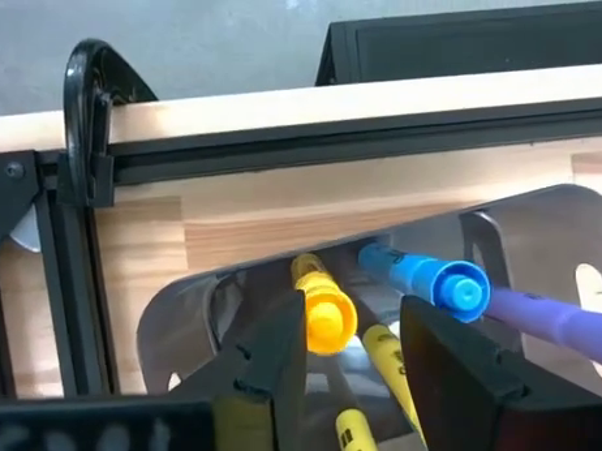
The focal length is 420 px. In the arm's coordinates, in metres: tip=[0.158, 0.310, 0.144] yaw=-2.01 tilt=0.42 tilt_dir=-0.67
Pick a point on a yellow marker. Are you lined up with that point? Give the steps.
Yellow marker: at (358, 445)
Going straight down, the gripper lands at: (351, 307)
Error right in the picture ≈ 0.020 m
Error up in the picture ≈ -0.077 m
Picture right, in the arm's axes = (cos(yaw), sin(yaw)) = (cos(-2.01), sin(-2.01)) = (-0.425, -0.905)
Picture up, in the arm's axes = (-sin(yaw), cos(yaw)) = (0.905, -0.425)
Move = error right × picture right + error up × picture up = 0.020 × (-0.425, -0.905) + (-0.077) × (0.905, -0.425) = (-0.078, 0.015) m
Goal = tip + move = (0.158, 0.310) + (-0.078, 0.015) = (0.080, 0.325) m
Length of the move = √((-0.078)² + 0.015²) = 0.079 m
Lined up (within 0.02 m)? 0.079 ≥ 0.02, so no
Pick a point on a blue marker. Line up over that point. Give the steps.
Blue marker: at (448, 282)
Going straight down, the gripper lands at: (351, 307)
Error right in the picture ≈ 0.028 m
Error up in the picture ≈ 0.008 m
Picture right, in the arm's axes = (cos(yaw), sin(yaw)) = (cos(-2.01), sin(-2.01)) = (-0.425, -0.905)
Picture up, in the arm's axes = (-sin(yaw), cos(yaw)) = (0.905, -0.425)
Move = error right × picture right + error up × picture up = 0.028 × (-0.425, -0.905) + 0.008 × (0.905, -0.425) = (-0.005, -0.029) m
Goal = tip + move = (0.158, 0.310) + (-0.005, -0.029) = (0.153, 0.281) m
Length of the move = √((-0.005)² + (-0.029)²) = 0.029 m
Lined up to begin with (within 0.02 m)? 0.029 ≥ 0.02, so no
